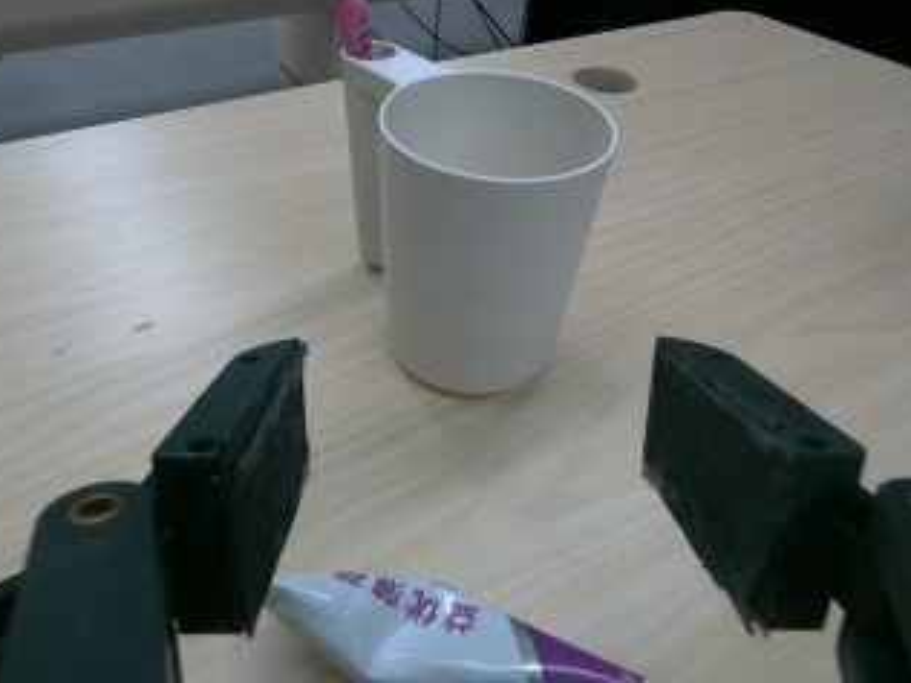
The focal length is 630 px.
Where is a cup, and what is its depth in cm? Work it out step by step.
Position in the image: (494, 142)
Opposite edges: (419, 375), (487, 74)
Span in pixels = √((487 - 419)² + (375 - 74)²) = 309 px
Physical span ≈ 11.0 cm
Depth = focal length × physical span / span in pixels = 630 × 11.0 / 309 = 22.4 cm
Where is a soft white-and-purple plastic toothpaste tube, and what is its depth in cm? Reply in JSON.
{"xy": [396, 629], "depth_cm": 14.7}
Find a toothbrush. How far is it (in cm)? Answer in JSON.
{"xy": [358, 24], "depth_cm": 22.3}
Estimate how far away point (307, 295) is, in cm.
29.0
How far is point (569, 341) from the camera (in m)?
0.267
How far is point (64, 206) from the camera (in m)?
0.347
